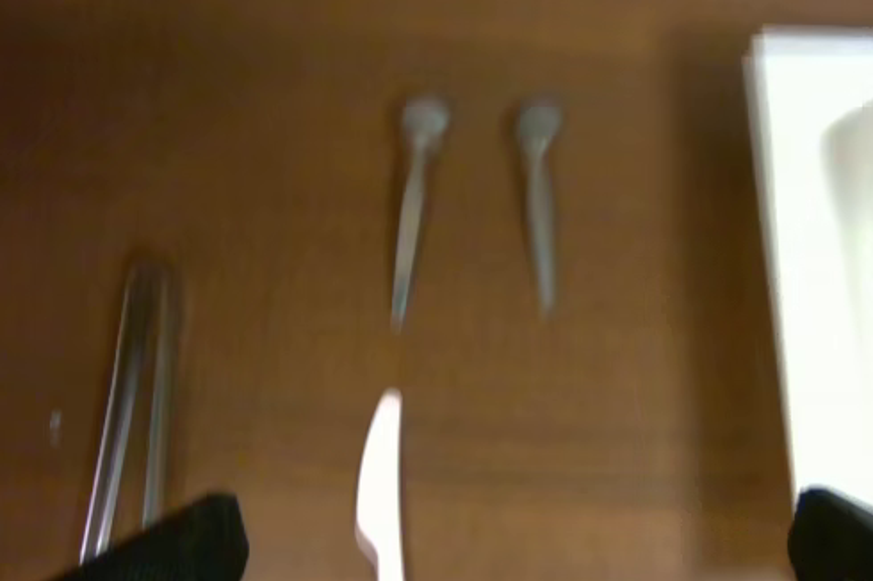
1. If I'm the end effector, what's the offset to the metal spoon at (426, 111) from my fingertips? Answer in a sentence.
It's 0.057 m left, 0.029 m up and 0.294 m forward.
